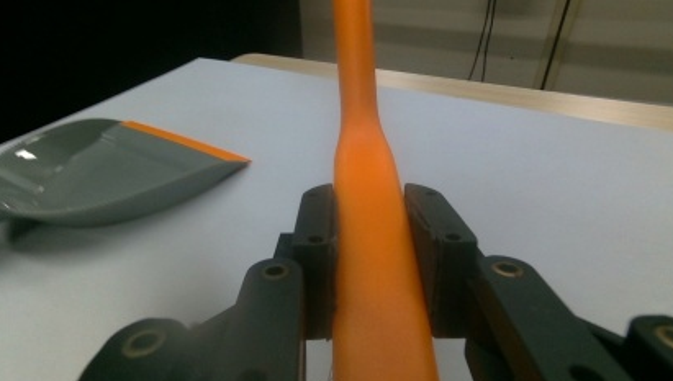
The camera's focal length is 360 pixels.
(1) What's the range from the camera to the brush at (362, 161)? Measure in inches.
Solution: 3.7 inches
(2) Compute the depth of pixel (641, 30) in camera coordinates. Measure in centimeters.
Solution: 108.7 centimeters
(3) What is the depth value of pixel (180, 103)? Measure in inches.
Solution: 16.5 inches
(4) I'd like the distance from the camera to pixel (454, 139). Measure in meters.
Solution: 0.311 meters
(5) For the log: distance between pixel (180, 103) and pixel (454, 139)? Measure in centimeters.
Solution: 31.2 centimeters
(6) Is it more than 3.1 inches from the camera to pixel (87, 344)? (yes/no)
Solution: Yes
